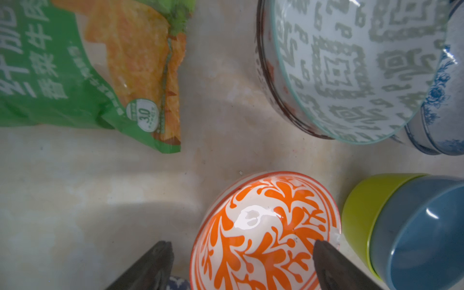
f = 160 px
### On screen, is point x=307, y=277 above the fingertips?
no

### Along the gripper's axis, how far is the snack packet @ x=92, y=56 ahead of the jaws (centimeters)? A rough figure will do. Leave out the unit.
3

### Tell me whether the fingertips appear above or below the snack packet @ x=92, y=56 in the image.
below

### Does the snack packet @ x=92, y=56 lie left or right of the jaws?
left

